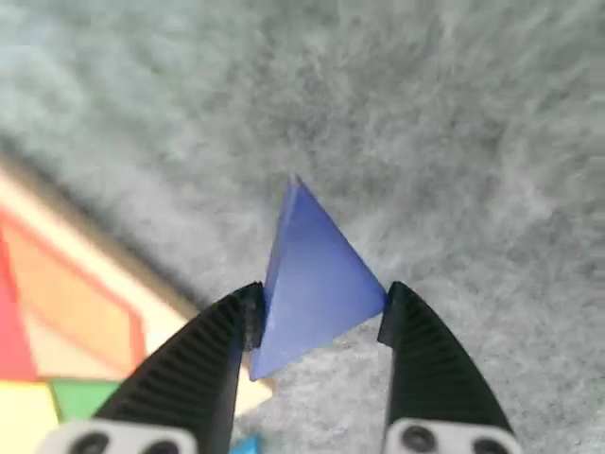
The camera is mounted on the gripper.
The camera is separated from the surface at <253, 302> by 4.6 inches.
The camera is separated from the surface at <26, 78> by 4.6 inches.
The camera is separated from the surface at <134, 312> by 5.8 inches.
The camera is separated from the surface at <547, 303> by 5.9 inches.
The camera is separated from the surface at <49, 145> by 5.0 inches.
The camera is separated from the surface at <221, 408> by 3.3 inches.
